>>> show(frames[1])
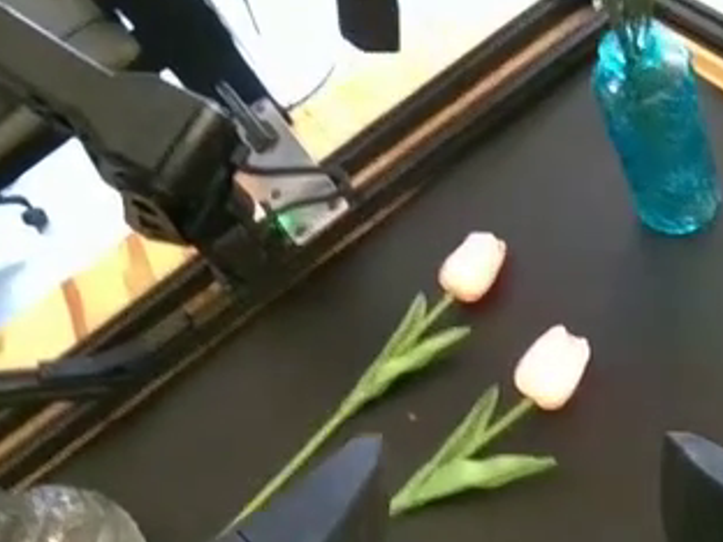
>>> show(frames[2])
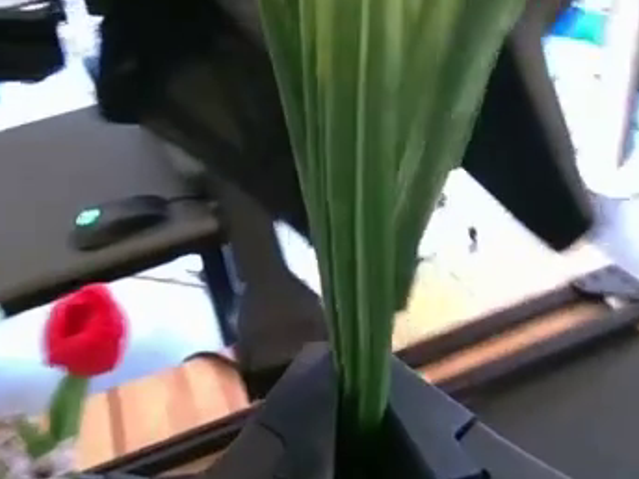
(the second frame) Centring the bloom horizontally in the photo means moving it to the right.
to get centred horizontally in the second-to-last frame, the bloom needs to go left.
